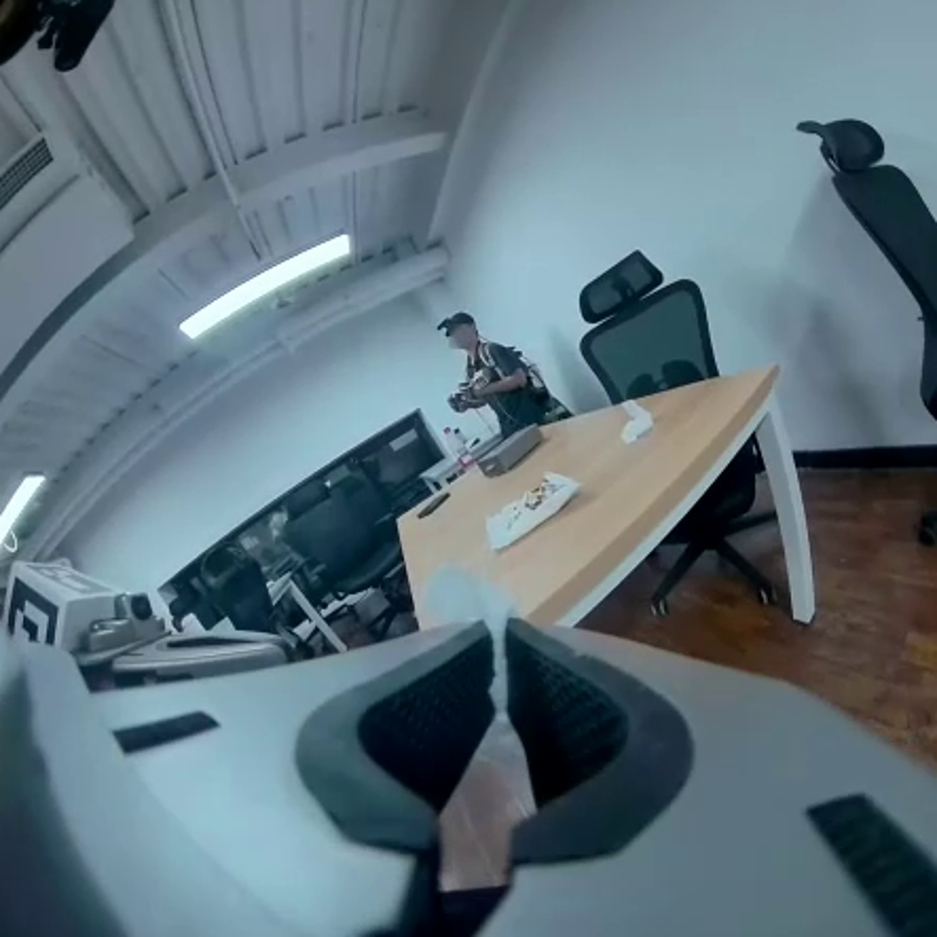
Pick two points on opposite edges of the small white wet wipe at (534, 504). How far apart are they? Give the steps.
Real size ≈ 17.5 cm
Edge pixels: (489, 541), (569, 478)
Size in the image = √((569 − 489)² + (541 − 478)²) = 102 px
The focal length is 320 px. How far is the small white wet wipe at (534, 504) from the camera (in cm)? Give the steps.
Depth = focal length × real size / size in the image = 320 × 17.5 / 102 = 54.9 cm
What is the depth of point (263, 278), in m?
1.508
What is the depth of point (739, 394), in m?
0.500
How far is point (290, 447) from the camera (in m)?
2.801
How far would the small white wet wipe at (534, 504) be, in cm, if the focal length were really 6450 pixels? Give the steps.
Depth = focal length × real size / size in the image = 6450 × 17.5 / 102 = 1106.6 cm
